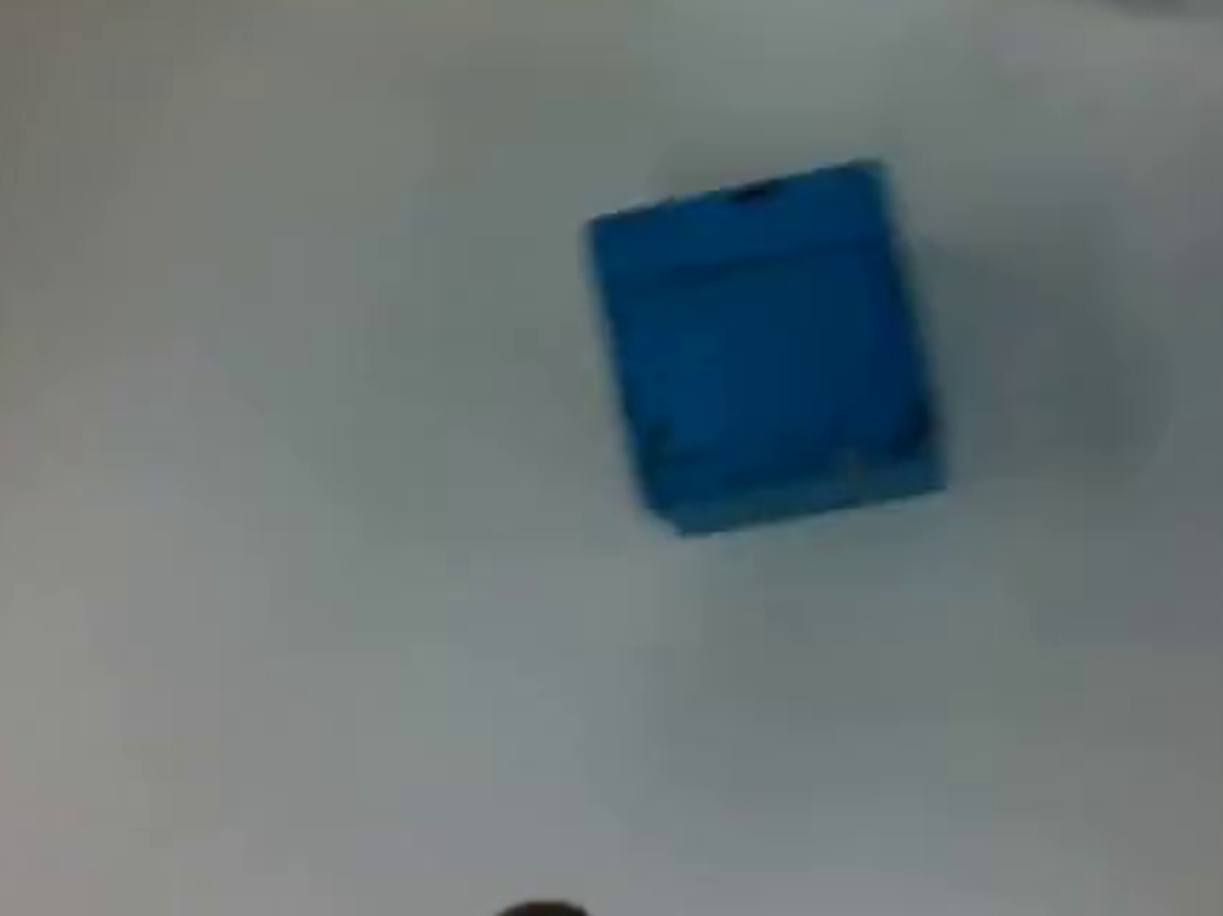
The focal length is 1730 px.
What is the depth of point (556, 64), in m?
0.337
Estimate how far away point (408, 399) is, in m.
0.335
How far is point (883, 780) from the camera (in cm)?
31.4
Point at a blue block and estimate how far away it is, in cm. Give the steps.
Pixel: (760, 317)
Edge pixels: (619, 382), (915, 322)
Size in the image = √((915 − 619)² + (382 − 322)²) = 302 px
True size ≈ 4.8 cm
Depth = focal length × true size ÷ size in the image = 1730 × 4.8 ÷ 302 = 27.5 cm
